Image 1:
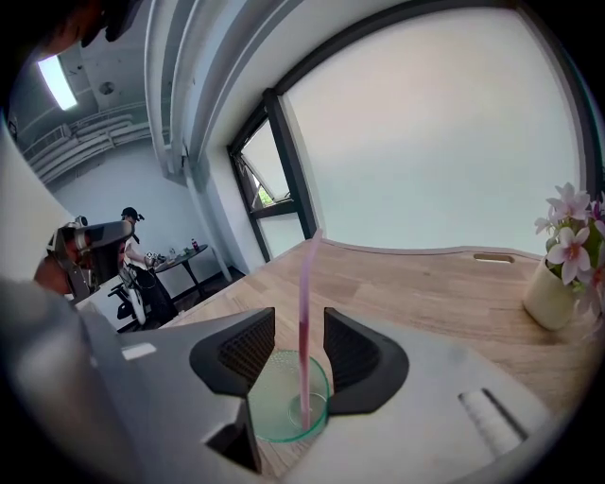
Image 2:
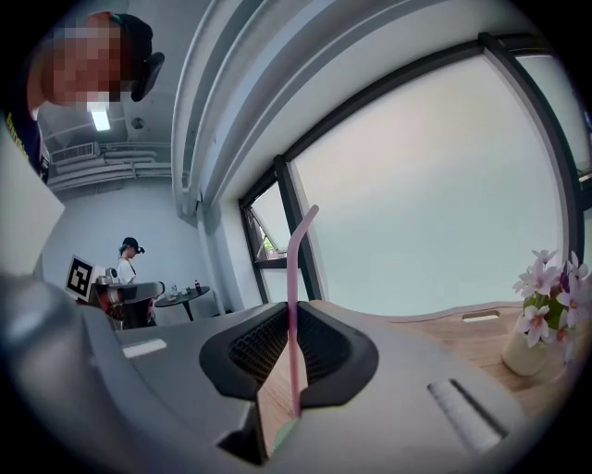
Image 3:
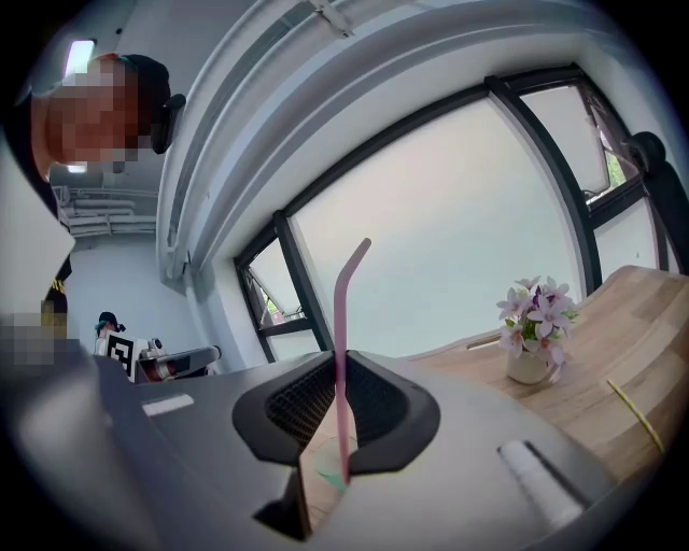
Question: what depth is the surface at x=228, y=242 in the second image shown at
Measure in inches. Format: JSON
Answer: {"estimate_in": 62.7}

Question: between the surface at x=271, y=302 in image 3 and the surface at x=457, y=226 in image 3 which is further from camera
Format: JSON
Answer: {"estimate": "surface at x=271, y=302 in image 3"}

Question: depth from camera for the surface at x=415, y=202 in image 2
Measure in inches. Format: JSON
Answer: {"estimate_in": 21.8}

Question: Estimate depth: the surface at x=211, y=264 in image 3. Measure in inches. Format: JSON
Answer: {"estimate_in": 57.9}

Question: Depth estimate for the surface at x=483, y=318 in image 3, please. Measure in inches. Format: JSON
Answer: {"estimate_in": 26.5}

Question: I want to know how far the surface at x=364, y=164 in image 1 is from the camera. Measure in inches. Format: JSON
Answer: {"estimate_in": 26.5}

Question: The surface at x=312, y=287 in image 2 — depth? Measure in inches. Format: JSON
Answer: {"estimate_in": 40.4}

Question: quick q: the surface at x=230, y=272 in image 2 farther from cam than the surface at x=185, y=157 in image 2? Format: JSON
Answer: {"estimate": false}

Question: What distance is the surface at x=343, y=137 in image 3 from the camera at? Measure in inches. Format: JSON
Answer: {"estimate_in": 28.1}

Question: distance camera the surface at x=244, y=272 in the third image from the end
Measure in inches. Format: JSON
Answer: {"estimate_in": 78.2}

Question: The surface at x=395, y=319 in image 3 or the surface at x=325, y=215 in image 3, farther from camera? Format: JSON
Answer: {"estimate": "surface at x=325, y=215 in image 3"}

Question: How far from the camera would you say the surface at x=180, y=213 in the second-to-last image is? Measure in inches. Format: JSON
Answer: {"estimate_in": 78.4}

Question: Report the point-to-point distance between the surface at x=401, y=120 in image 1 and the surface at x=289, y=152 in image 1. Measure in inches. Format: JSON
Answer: {"estimate_in": 26.8}

